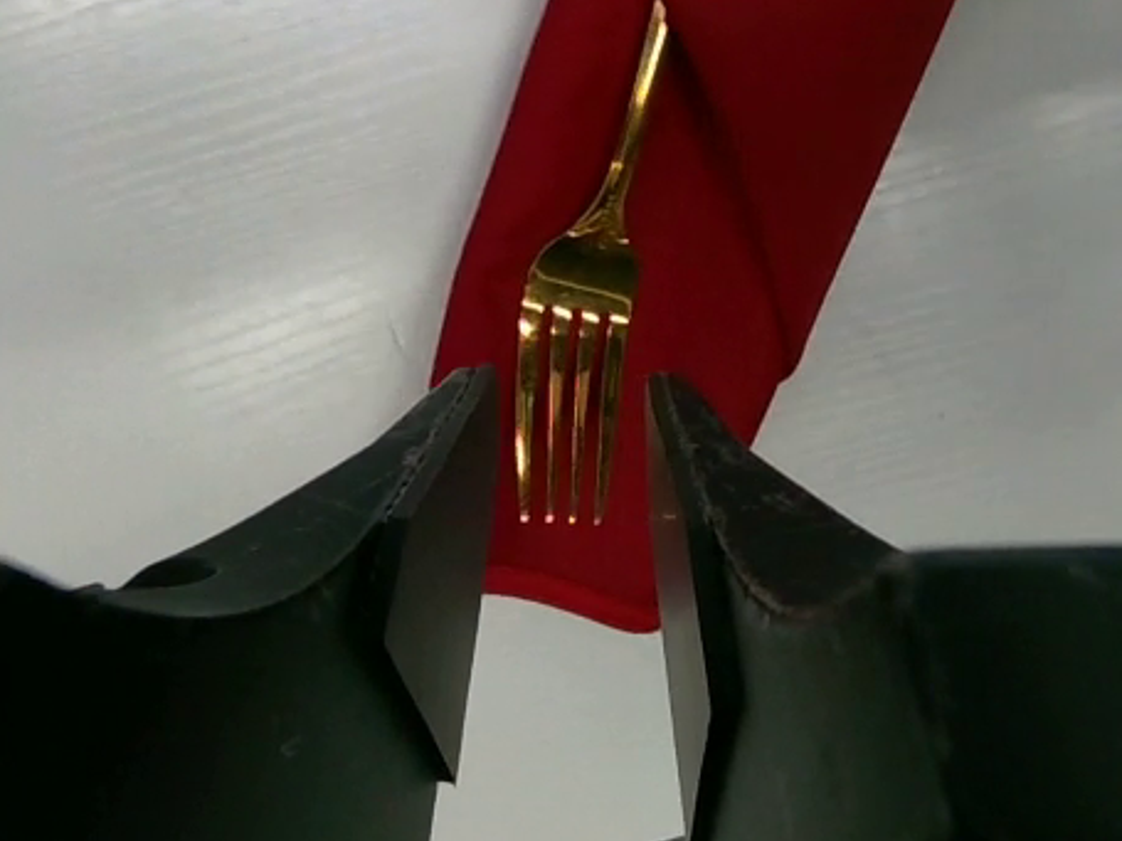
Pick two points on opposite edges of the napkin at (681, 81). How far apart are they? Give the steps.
Actual span ≈ 8.4 cm
Opposite edges: (543, 19), (880, 172)
Apparent span = √((880 − 543)² + (172 − 19)²) = 370 px
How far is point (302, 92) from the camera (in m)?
0.21
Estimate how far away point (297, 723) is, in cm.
5.8
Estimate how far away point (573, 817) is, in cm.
29.5
